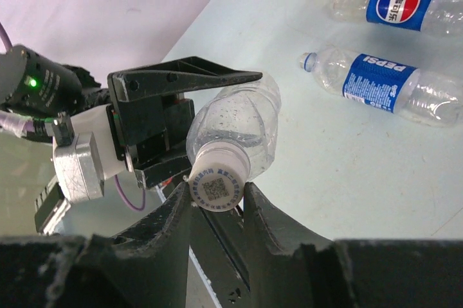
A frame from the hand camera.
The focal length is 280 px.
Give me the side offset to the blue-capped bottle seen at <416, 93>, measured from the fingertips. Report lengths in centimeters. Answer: right 24.5 cm
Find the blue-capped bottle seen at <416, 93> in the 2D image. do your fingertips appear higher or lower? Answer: lower
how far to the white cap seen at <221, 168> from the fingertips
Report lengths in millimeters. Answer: 19 mm
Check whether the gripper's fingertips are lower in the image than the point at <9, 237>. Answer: no
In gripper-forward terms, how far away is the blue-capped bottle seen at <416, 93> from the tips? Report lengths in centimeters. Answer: 19.2 cm
